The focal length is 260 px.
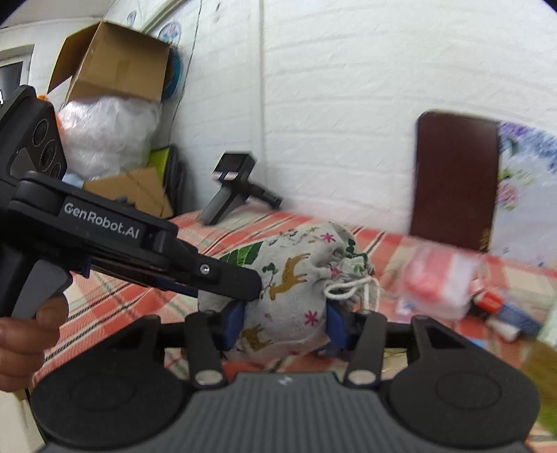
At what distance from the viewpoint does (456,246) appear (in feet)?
1.381

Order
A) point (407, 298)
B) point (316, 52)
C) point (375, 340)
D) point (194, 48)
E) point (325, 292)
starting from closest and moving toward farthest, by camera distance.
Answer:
1. point (375, 340)
2. point (325, 292)
3. point (407, 298)
4. point (316, 52)
5. point (194, 48)

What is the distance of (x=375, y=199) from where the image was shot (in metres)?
0.514

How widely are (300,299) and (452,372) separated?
0.255 feet

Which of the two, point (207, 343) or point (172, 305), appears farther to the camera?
point (172, 305)

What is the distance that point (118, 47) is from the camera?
19.42 inches

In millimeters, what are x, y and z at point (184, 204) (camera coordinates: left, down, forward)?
(354, -127, 856)

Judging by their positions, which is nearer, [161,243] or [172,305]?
[161,243]

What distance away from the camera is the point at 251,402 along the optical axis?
0.047 meters

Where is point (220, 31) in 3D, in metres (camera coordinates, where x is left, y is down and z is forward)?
(0.193, -0.616, 0.563)

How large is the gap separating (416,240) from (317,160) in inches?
10.90

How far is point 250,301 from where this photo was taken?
124 mm

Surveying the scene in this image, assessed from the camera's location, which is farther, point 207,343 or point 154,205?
point 154,205

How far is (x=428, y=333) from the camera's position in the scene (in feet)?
0.246

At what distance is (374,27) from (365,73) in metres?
0.116

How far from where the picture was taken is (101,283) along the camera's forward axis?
30.9 cm

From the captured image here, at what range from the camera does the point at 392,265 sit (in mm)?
358

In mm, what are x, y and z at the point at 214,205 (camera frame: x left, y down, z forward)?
(152, -76, 536)

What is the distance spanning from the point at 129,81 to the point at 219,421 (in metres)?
0.860

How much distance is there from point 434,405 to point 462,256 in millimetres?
305

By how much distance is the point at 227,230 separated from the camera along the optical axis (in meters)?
0.494

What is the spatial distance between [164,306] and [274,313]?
0.688 feet

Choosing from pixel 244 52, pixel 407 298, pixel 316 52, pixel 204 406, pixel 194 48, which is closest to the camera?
pixel 204 406
